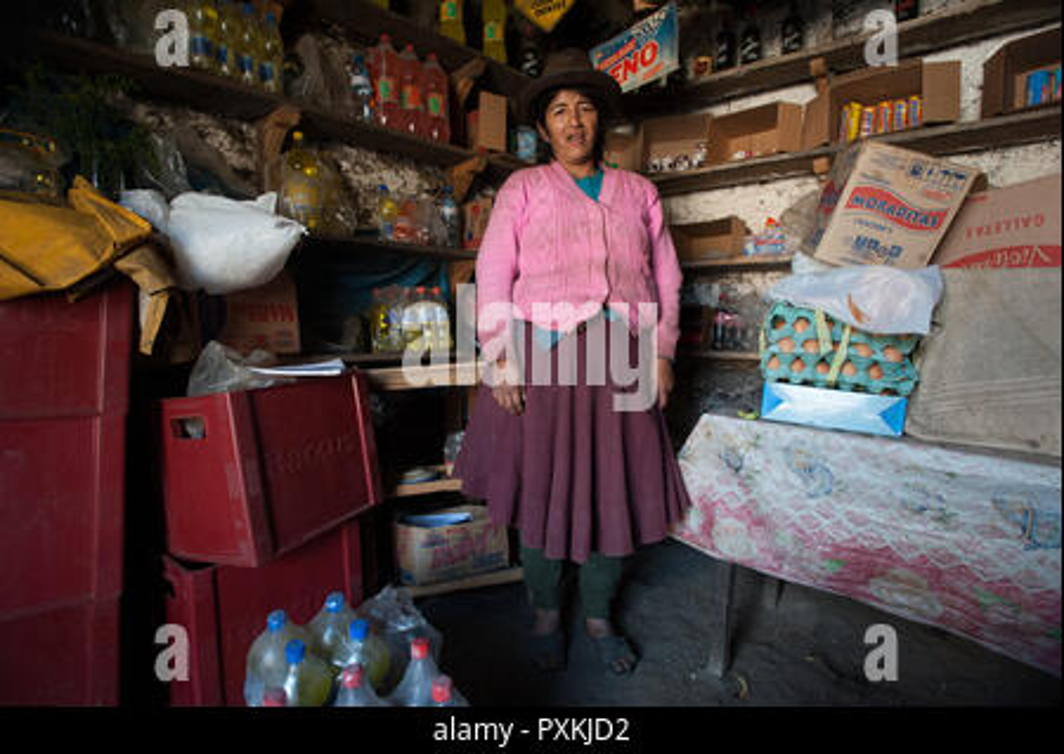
Find the distance between the woman standing in shop and the camera.
Options: 2.7 m | 1.4 m
1.4 m
What depth does the camera see the red plastic crate near x=266, y=469 at?
Options: 1.2 m | 2.3 m
1.2 m
Roughly how far is the dark felt hat near x=568, y=79 from the plastic bottle near x=270, y=655 in the actual scene?
Options: 2.7 m | 4.7 m | 1.5 m
1.5 m
Please estimate how far the woman standing in shop near x=578, y=362 lies from the red plastic crate near x=266, y=469.
Options: 0.4 m | 0.8 m
0.8 m
The surface at x=15, y=452 is how far from the surface at x=708, y=509?
Options: 10.0 m | 5.3 m | 1.5 m | 2.8 m
1.5 m
By how much does the camera's distance to the dark felt hat near x=568, y=79 exceed its distance to the plastic bottle near x=270, y=655?
Options: 0.3 m | 0.4 m | 0.8 m | 1.3 m
0.4 m
